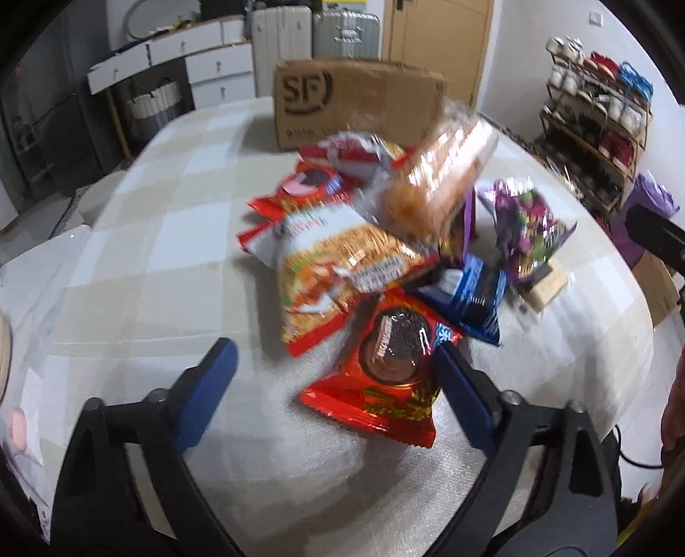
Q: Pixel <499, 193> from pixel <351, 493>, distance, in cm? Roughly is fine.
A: 19
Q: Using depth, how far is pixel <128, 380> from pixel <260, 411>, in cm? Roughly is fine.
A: 9
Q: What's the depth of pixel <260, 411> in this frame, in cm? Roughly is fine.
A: 12
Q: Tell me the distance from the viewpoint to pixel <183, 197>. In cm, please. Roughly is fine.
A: 24
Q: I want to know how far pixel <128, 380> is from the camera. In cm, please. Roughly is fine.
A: 12
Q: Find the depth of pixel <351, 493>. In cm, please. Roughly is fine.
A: 9
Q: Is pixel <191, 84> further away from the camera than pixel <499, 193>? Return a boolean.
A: True
